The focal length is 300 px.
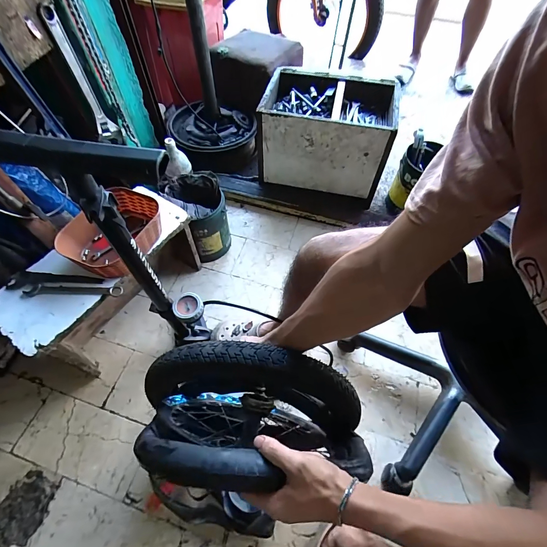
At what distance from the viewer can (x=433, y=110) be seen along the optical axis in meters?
1.651

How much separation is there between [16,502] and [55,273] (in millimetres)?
498

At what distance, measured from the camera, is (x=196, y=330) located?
80.7 centimetres

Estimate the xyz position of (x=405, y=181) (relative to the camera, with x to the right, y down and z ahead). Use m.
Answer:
(0.425, -0.297, 0.976)

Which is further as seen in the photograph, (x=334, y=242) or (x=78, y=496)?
(x=78, y=496)

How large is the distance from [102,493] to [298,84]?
4.128ft

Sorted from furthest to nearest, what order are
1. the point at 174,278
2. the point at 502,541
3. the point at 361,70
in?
the point at 361,70 > the point at 174,278 > the point at 502,541

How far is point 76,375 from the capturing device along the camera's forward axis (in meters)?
0.782

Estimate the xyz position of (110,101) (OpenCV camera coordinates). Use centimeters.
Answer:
(-38.5, -40.6, 71.7)

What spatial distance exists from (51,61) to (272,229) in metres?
0.688

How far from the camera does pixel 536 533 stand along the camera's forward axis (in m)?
0.253

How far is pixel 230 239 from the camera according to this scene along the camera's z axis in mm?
1011

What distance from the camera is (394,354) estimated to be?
2.458ft

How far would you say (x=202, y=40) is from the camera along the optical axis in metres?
0.932

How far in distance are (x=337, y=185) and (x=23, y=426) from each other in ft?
3.643

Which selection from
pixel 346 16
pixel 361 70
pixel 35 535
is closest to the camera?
pixel 35 535

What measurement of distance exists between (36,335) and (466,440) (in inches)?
38.73

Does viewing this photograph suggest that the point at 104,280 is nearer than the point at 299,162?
Yes

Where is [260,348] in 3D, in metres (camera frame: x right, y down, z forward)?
(-0.020, 0.111, 0.449)

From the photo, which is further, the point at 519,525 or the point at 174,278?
the point at 174,278

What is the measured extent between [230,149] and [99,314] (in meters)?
0.746

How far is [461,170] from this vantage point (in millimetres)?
231

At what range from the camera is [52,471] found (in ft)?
2.242
